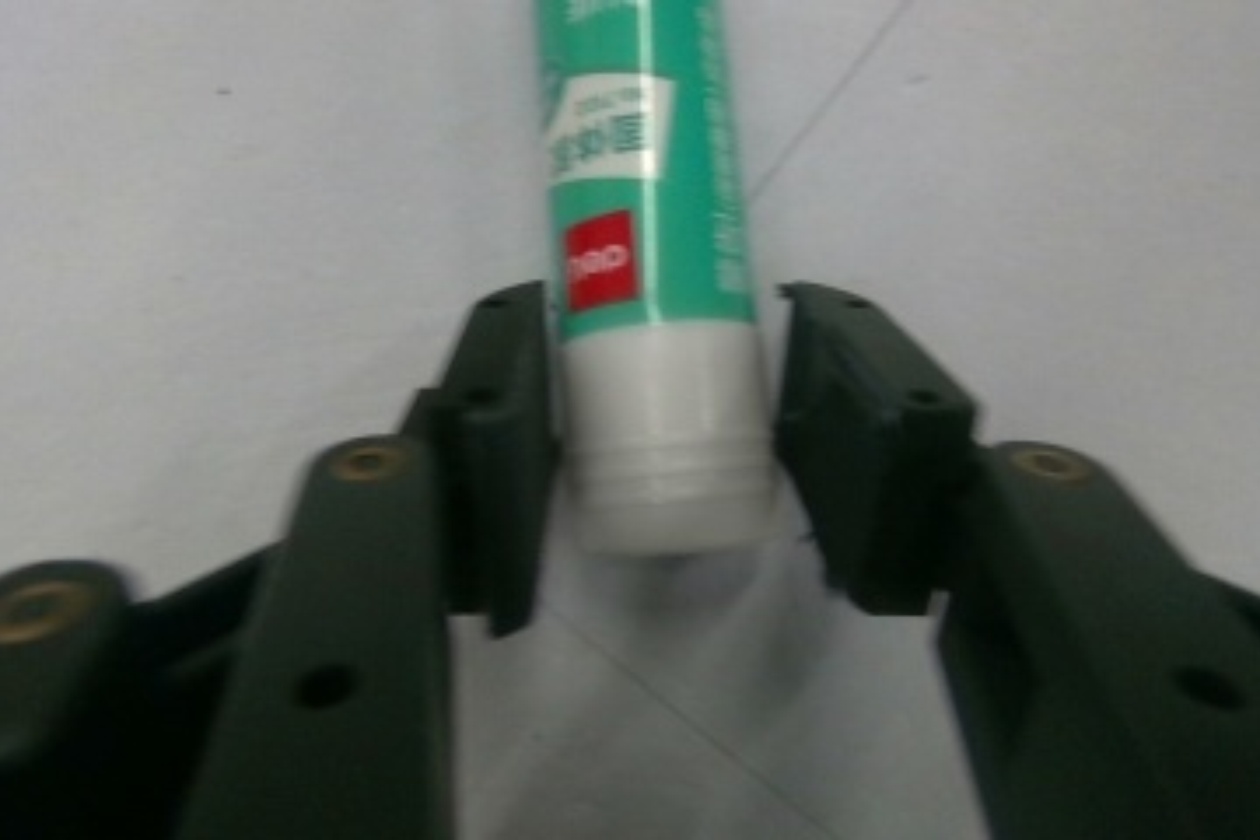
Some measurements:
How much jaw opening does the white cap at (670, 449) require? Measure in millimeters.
23 millimeters.
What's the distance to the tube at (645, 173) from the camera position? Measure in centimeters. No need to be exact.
9 centimeters.
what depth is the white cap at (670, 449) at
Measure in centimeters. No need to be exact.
8 centimeters.
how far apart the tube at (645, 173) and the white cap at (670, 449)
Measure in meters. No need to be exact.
0.03 meters.
